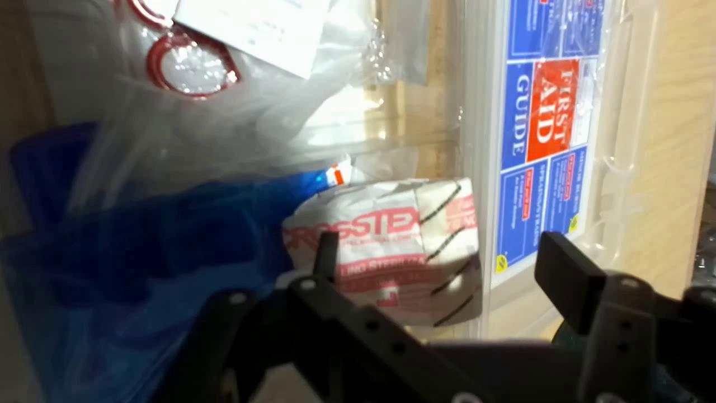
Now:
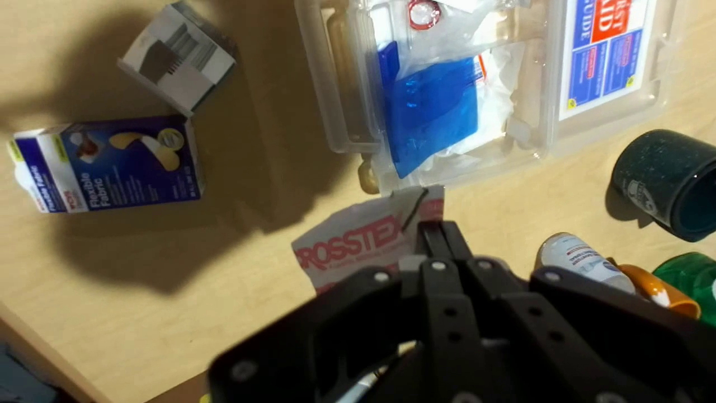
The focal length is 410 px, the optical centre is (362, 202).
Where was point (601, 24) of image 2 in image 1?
[539, 132]
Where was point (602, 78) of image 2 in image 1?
[541, 218]
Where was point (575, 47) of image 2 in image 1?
[504, 167]
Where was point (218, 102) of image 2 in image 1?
out of view
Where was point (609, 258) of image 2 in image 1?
out of view
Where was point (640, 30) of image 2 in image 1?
[584, 148]
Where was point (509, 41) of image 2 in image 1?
[390, 143]
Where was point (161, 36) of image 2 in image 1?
out of view
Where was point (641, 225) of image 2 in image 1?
out of view
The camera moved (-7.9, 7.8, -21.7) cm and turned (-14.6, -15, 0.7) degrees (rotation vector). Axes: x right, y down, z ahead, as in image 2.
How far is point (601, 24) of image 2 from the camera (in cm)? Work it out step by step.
Same point in image 1: (539, 132)
Lens distortion: small
Corrected for the turn = (539, 132) rotated by (14.6, 15, -0.7) degrees = (711, -12)
Shift in x = 711 - 601 = 110 px
Pixels from centre = 711 - 362 = 349 px
Depth = (focal length * move right - pixels from centre * move ahead) / shift = (410 * (-7.9) - 349 * (-21.7)) / 110 = (-3239 - (-7573.3)) / 110 = 4334.3 / 110 = 39.4 cm
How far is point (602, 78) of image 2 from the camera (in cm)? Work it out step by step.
Same point in image 1: (541, 218)
Lens distortion: small
Corrected for the turn = (541, 218) rotated by (14.6, 15, -0.7) degrees = (696, 101)
Shift in x = 696 - 602 = 94 px
Pixels from centre = 696 - 362 = 334 px
Depth = (focal length * move right - pixels from centre * move ahead) / shift = (410 * (-7.9) - 334 * (-21.7)) / 94 = (-3239 - (-7247.8)) / 94 = 4008.8 / 94 = 42.6 cm
